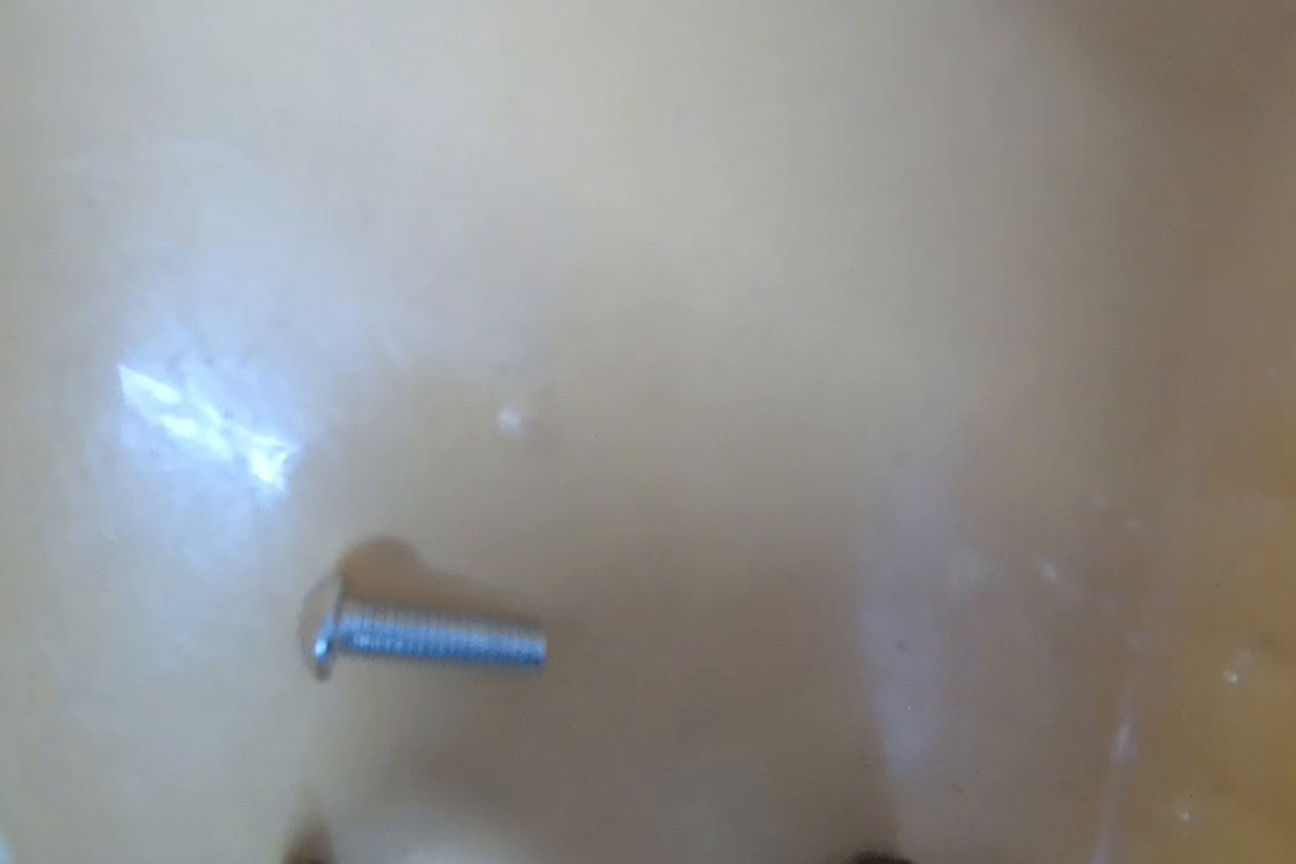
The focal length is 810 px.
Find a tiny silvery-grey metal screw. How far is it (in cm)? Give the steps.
Pixel: (345, 624)
Endpoints: (305, 628), (507, 618)
Size in the image = √((507 − 305)² + (628 − 618)²) = 202 px
Physical size ≈ 2.0 cm
Depth = focal length × physical size ÷ size in the image = 810 × 2.0 ÷ 202 = 8.0 cm
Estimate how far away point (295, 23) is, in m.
0.065
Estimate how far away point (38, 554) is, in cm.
7.9
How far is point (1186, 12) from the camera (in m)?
0.066
